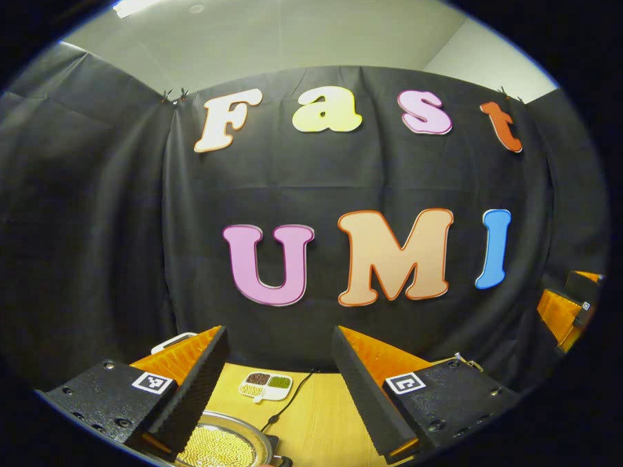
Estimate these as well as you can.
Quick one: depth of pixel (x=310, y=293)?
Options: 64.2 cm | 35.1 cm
64.2 cm
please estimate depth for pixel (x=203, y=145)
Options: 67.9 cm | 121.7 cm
67.9 cm
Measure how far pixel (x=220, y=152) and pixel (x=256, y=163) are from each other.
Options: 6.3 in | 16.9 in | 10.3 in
6.3 in
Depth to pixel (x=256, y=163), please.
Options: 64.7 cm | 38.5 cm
64.7 cm
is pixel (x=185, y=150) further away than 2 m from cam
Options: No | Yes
No
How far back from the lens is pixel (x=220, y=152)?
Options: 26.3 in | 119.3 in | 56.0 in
26.3 in
